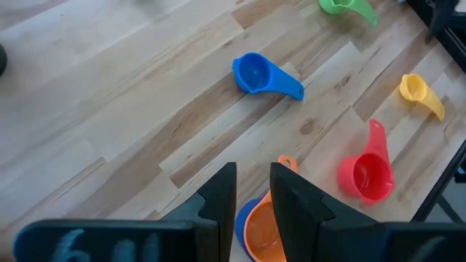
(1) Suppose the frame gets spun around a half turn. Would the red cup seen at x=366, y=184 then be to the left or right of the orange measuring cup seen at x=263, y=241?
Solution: left
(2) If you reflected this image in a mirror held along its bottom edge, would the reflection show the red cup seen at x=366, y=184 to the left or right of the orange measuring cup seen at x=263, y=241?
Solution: right
